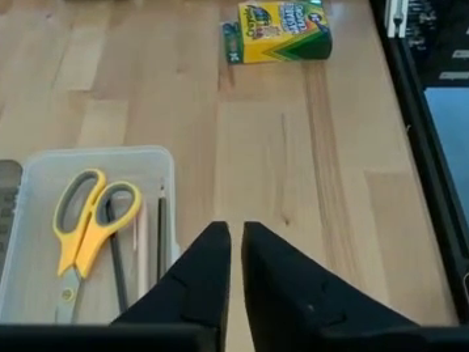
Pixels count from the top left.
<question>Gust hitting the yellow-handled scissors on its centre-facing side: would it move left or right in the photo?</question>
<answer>Left</answer>
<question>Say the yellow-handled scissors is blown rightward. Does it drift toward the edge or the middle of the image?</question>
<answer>The middle</answer>
